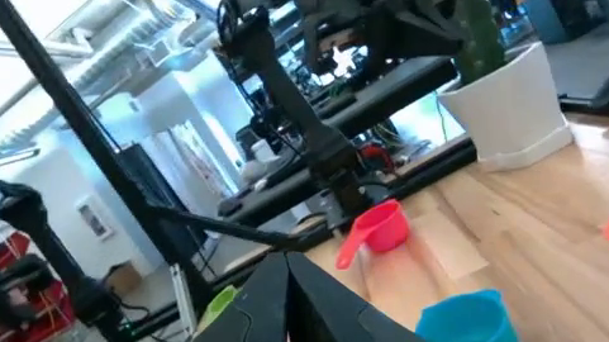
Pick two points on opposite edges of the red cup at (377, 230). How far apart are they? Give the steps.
Real size ≈ 10.2 cm
Opposite edges: (341, 246), (405, 218)
Size in the image = √((405 - 341)² + (246 - 218)²) = 70 px
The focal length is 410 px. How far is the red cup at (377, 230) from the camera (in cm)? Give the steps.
Distance = focal length × real size / size in the image = 410 × 10.2 / 70 = 59.7 cm
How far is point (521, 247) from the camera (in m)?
0.419
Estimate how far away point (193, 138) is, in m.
4.811
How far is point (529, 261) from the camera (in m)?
0.393
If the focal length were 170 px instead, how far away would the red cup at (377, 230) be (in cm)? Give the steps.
Distance = focal length × real size / size in the image = 170 × 10.2 / 70 = 24.8 cm
